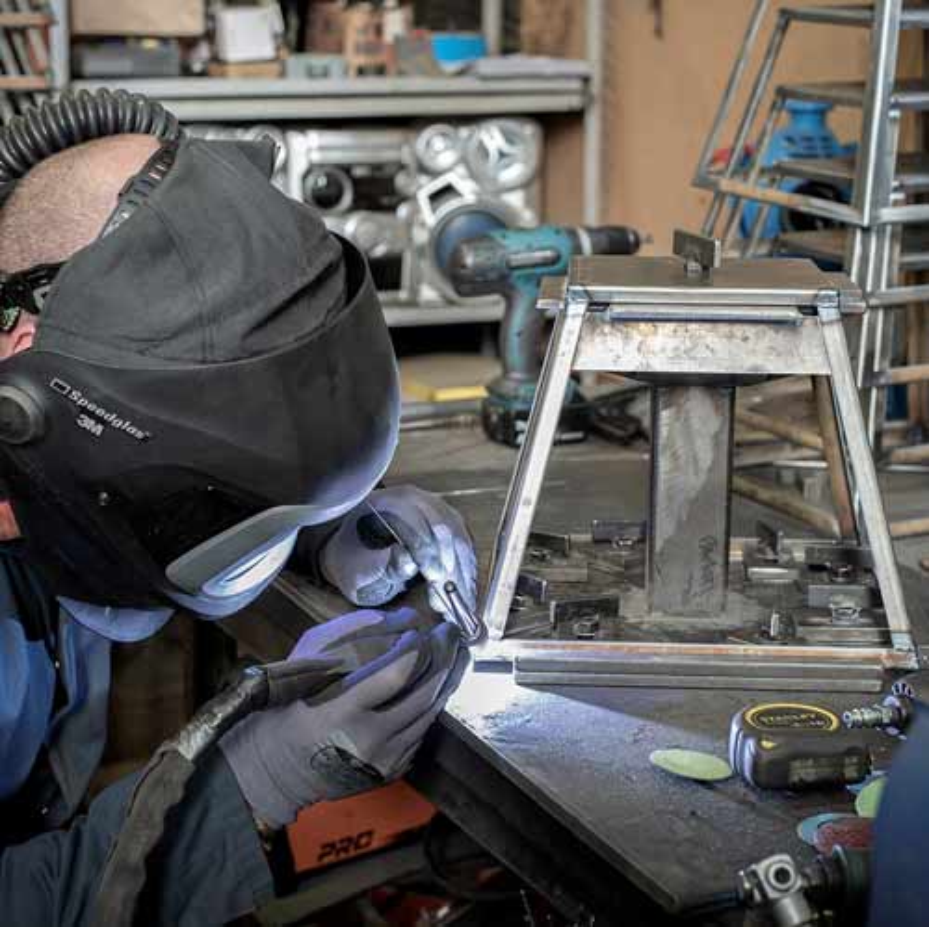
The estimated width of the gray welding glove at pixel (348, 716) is 0.12 m.
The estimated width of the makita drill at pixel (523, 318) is 0.20 m.
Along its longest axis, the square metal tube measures 0.18 m.
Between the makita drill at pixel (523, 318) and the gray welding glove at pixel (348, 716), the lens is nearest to the gray welding glove.
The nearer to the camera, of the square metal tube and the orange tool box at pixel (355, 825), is the square metal tube.
